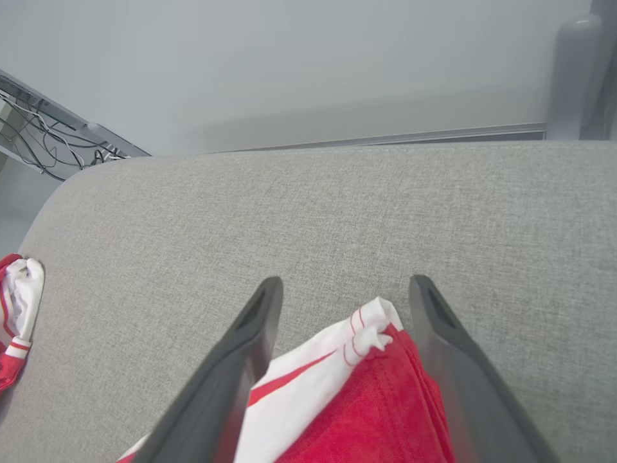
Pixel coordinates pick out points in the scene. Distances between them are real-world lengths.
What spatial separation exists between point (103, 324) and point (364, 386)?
214 mm

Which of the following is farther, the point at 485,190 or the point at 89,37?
the point at 89,37

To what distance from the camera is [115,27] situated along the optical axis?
0.44 metres

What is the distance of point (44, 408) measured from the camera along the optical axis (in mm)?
251

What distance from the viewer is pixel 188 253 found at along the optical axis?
9.95 inches

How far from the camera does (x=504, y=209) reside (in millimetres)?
153

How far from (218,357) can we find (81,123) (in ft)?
2.95

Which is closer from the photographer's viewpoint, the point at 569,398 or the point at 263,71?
the point at 569,398

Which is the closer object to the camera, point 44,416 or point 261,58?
point 44,416

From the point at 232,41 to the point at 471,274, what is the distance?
0.40m

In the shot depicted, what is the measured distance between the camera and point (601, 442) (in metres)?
0.11

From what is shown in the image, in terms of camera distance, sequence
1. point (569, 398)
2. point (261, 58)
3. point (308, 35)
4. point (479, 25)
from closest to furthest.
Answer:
1. point (569, 398)
2. point (479, 25)
3. point (308, 35)
4. point (261, 58)

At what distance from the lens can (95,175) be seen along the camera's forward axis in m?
0.40

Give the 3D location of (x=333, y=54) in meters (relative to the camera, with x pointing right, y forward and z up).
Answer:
(0.030, 0.377, 0.211)

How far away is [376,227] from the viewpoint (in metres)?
0.19

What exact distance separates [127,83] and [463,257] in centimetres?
61.8

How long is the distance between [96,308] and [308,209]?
0.20 metres

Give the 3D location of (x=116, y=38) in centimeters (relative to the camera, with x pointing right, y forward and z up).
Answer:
(-26.8, 46.2, 27.1)

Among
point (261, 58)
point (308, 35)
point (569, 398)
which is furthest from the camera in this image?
point (261, 58)

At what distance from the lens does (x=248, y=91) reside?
493 millimetres

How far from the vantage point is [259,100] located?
1.654ft

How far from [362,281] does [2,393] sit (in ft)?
1.09

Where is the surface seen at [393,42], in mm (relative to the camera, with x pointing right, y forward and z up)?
(93, 336, 206)
